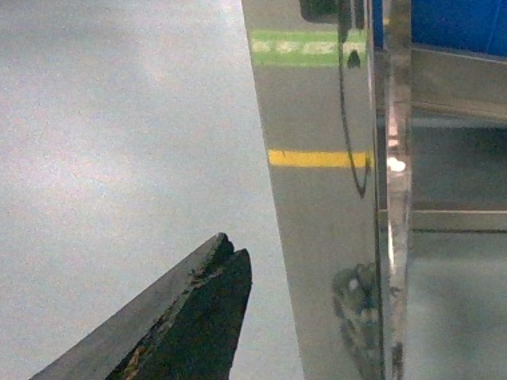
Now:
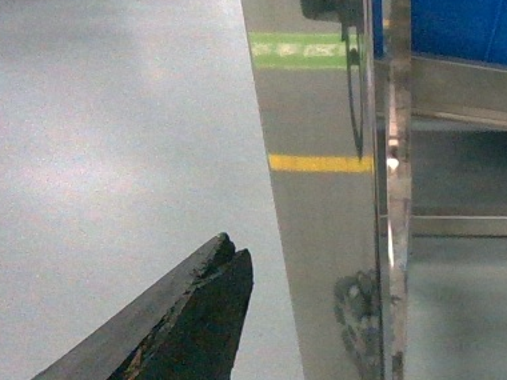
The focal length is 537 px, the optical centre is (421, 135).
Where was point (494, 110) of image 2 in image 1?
[495, 103]
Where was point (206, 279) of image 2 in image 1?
on the gripper
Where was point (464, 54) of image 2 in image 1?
[465, 46]
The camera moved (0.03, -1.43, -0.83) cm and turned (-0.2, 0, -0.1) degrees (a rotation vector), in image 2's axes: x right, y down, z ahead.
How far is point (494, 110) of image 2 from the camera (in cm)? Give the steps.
Match in image 1: (495, 103)
Lens distortion: small
Without the rotation = (495, 103) rotated by (0.2, 0, 0.1) degrees = (495, 101)
Parallax in y = 101 - 110 = -9 px, too small to triangulate
Depth by eye ≈ 86.0 cm
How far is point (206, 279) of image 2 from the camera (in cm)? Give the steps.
Match in image 1: it moves with the camera, so can't triangulate
Depth by eye ≈ 8.3 cm
